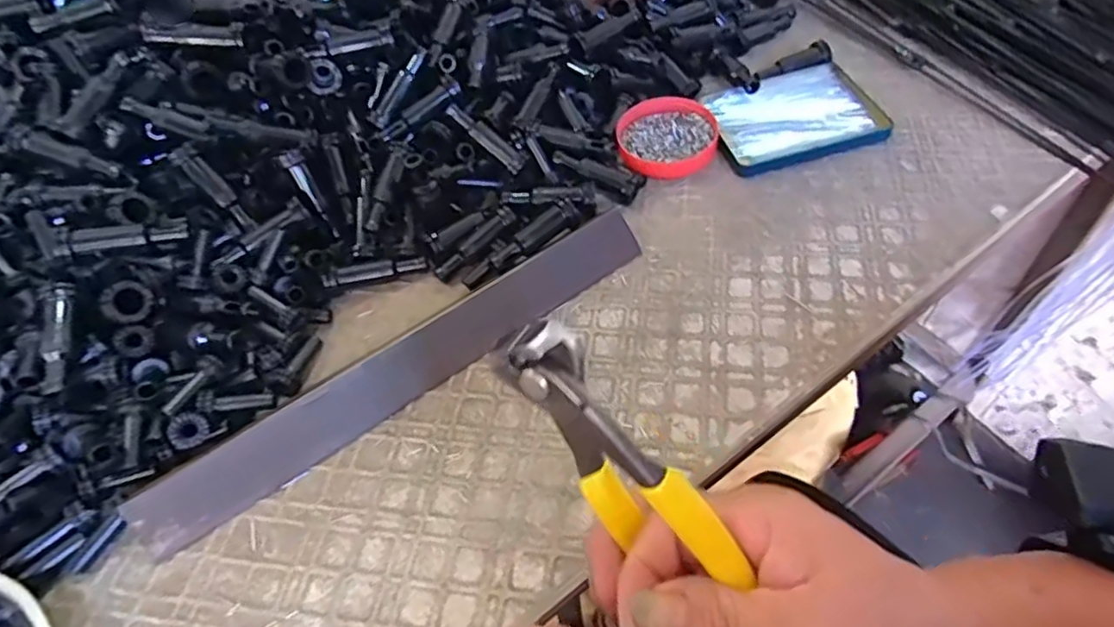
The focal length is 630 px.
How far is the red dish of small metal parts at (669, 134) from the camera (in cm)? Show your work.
Edges: (613, 133), (720, 134)
Physical size ~ 8.2 cm
Size in the image = sqrt((720 - 613)**2 + (134 - 133)**2) = 107 px
Distance from the camera = focal length * physical size / size in the image = 630 * 8.2 / 107 = 48.3 cm
